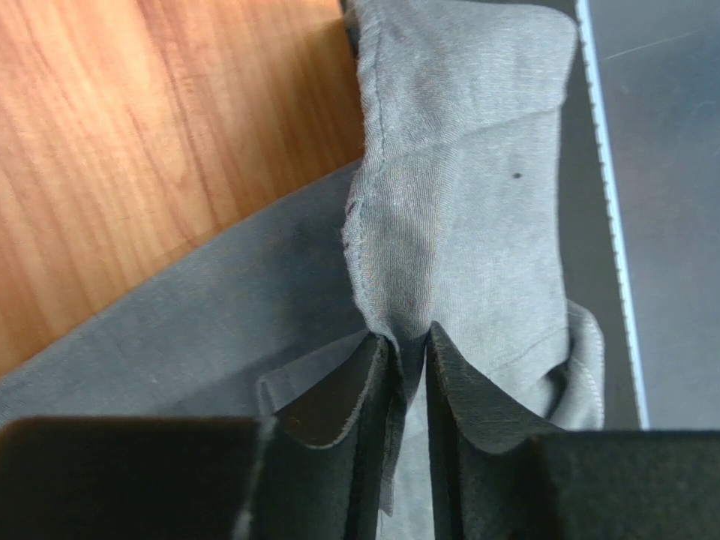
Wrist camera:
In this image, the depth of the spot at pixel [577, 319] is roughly 21.2 centimetres.
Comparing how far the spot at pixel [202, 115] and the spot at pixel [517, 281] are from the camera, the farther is the spot at pixel [517, 281].
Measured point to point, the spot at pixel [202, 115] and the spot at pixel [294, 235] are 4.7 centimetres apart.
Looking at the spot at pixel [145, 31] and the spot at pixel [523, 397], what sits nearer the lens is the spot at pixel [145, 31].
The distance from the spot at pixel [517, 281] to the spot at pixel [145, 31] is 14.8 centimetres.
